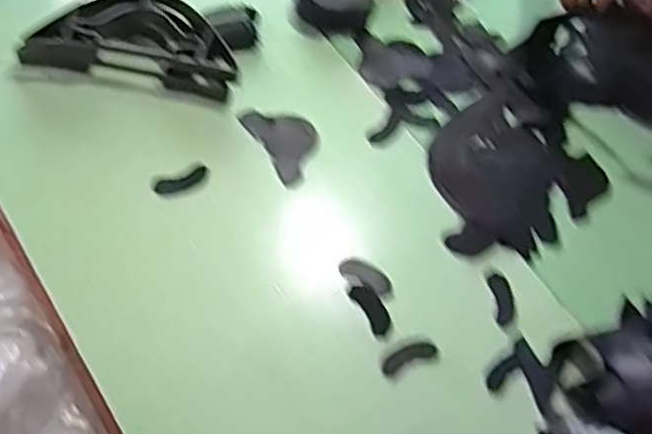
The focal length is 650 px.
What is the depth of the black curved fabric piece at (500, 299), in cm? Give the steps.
Edge pixels: (495, 272), (508, 325)
Physical span ≈ 6.9 cm
Apparent span = √((508 - 495)² + (325 - 272)²) = 55 px
Distance = focal length · physical span / apparent span = 650 · 6.9 / 55 = 81.5 cm
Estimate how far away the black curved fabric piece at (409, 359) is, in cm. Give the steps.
Edge pixels: (380, 369), (436, 345)
Physical span ≈ 7.1 cm
Apparent span = √((436 - 380)² + (369 - 345)²) = 61 px
Distance = focal length · physical span / apparent span = 650 · 7.1 / 61 = 75.7 cm
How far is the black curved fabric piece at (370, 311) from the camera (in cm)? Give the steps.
Edge pixels: (352, 286), (386, 336)
Physical span ≈ 7.3 cm
Apparent span = √((386 - 352)² + (336 - 286)²) = 60 px
Distance = focal length · physical span / apparent span = 650 · 7.3 / 60 = 79.1 cm
